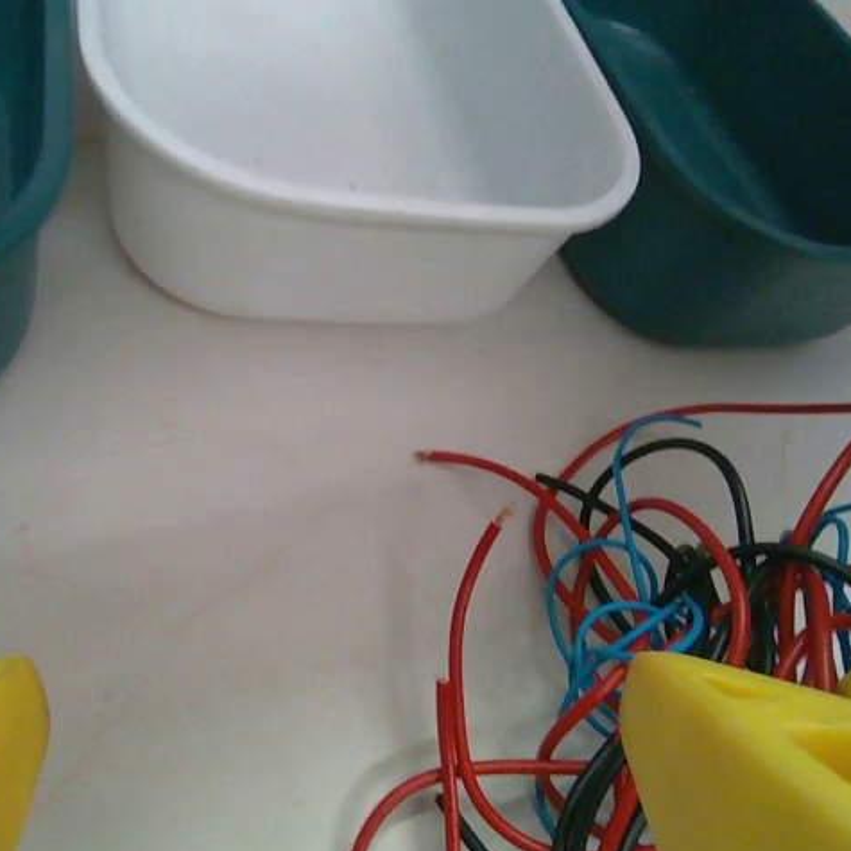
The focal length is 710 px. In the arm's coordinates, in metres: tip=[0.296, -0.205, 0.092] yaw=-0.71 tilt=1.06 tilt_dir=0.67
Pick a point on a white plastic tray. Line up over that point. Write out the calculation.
White plastic tray: at (326, 160)
Going straight down, the gripper lands at: (226, 771)
Error right in the image ≈ 0.022 m
Error up in the image ≈ 0.209 m
Image right, in the arm's axes = (cos(yaw), sin(yaw)) = (cos(-0.71), sin(-0.71)) = (0.758, -0.652)
Image up, in the arm's axes = (-sin(yaw), cos(yaw)) = (0.652, 0.758)
Move = error right × image right + error up × image up = 0.022 × (0.758, -0.652) + 0.209 × (0.652, 0.758) = (0.153, 0.144) m
Target = tip + move = (0.296, -0.205) + (0.153, 0.144) = (0.449, -0.061) m
Distance to move = √(0.153² + 0.144²) = 0.210 m
Lined up to begin with (within 0.02 m)? 0.210 ≥ 0.02, so no
